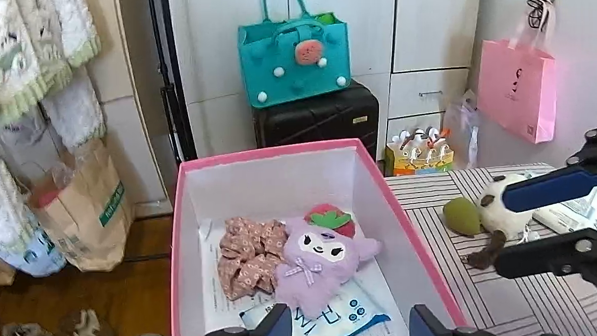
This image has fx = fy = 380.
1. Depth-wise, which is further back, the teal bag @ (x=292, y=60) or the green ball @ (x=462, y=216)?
The teal bag
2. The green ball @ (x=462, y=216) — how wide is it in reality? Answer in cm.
4.5 cm
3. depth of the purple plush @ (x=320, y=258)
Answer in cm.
37.0 cm
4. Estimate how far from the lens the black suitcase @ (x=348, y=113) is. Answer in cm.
105.0 cm
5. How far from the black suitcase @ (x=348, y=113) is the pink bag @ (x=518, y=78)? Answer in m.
0.532 m
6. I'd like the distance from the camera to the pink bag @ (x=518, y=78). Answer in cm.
101.6 cm
